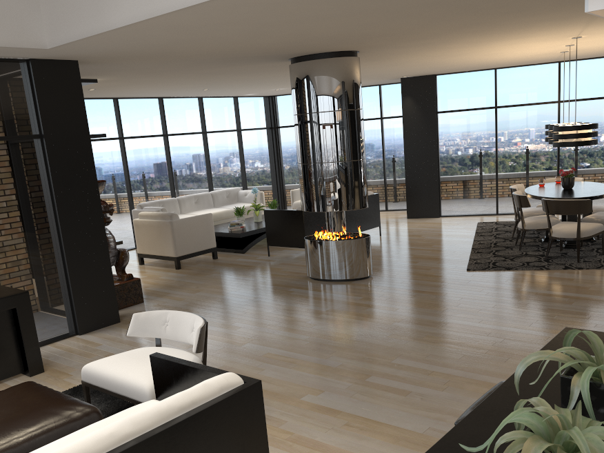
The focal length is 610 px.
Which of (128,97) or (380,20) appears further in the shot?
(128,97)

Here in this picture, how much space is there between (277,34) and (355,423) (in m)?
3.53

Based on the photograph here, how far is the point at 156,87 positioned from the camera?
9.80m

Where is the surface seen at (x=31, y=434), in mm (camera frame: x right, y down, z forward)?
(-1420, 1088, 3148)

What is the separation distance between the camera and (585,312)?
5.63 meters

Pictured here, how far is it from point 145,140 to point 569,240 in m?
7.74

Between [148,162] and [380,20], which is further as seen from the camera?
[148,162]

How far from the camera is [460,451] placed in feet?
4.71

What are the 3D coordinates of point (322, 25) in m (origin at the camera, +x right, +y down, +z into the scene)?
(0.18, -1.72, 5.40)

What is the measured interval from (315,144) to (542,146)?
5901mm

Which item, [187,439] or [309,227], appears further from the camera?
[309,227]

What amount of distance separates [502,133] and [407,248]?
3.77 m

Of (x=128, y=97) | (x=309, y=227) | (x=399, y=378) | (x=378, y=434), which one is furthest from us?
(x=128, y=97)

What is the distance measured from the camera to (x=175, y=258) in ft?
30.3

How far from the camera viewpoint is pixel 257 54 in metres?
6.94

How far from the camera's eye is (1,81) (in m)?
5.80

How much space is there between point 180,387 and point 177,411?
67 cm

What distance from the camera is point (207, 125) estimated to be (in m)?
12.8

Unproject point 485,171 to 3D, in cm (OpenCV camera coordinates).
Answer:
(356, -106, 1182)

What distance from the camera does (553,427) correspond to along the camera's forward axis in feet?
3.79

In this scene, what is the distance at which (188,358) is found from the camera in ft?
13.4

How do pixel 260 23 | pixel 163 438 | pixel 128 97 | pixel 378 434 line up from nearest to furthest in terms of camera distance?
1. pixel 163 438
2. pixel 378 434
3. pixel 260 23
4. pixel 128 97

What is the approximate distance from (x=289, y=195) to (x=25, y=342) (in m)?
9.68
